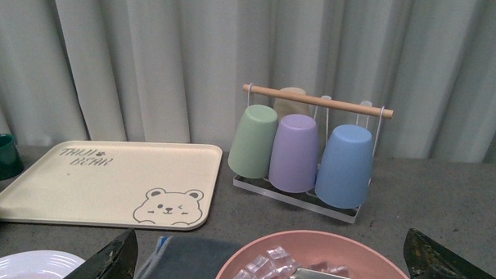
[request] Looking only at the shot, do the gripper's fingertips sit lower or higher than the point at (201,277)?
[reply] Higher.
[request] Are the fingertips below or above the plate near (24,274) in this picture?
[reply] Above.
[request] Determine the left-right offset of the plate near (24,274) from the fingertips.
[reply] Left 28.1 cm.
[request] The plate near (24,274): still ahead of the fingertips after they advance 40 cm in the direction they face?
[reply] No.
